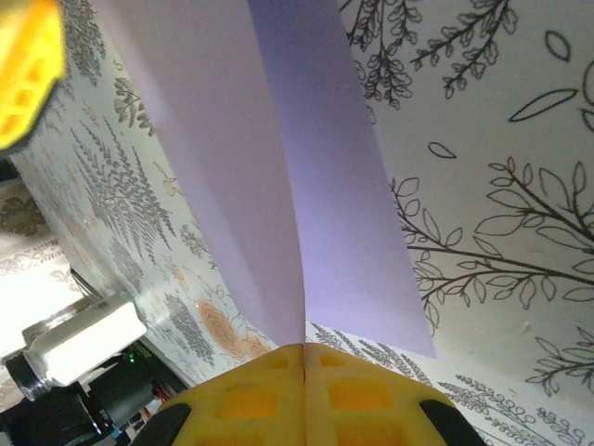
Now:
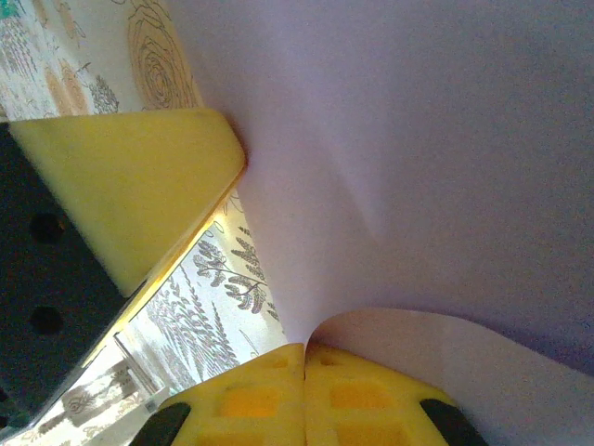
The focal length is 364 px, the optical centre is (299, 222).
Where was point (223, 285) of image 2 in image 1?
[136, 120]
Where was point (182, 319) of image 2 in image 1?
[117, 190]
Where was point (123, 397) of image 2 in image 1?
hidden
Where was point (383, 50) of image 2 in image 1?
out of view
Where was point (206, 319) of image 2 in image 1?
[132, 172]
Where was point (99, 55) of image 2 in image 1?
out of view
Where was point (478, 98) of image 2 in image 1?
out of view
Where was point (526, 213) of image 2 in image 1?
out of view
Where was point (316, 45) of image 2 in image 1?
out of view
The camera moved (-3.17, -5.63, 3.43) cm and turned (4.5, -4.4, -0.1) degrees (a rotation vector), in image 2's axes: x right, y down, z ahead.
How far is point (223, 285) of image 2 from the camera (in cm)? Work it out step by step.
Same point in image 1: (136, 120)
Lens distortion: small
Without the rotation = (136, 120) rotated by (-4.5, 4.4, 0.1) degrees = (171, 153)
Shift in y = 153 - 285 = -132 px
Pixels from centre = 153 - 222 = -69 px
Depth = (focal length * move down - pixels from centre * move ahead) / shift = (364 * (-5.63) - (-69) * 3.43) / (-132) = (-2049.32 - (-236.67)) / (-132) = -1812.65 / (-132) = 13.7 cm
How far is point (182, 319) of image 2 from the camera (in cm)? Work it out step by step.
Same point in image 1: (117, 190)
Lens distortion: small
Without the rotation = (117, 190) rotated by (-4.5, 4.4, 0.1) degrees = (151, 219)
Shift in y = 219 - 319 = -100 px
Pixels from centre = 219 - 222 = -3 px
Depth = (focal length * move down - pixels from centre * move ahead) / shift = (364 * (-5.63) - (-3) * 3.43) / (-100) = (-2049.32 - (-10.29)) / (-100) = -2039.03 / (-100) = 20.4 cm
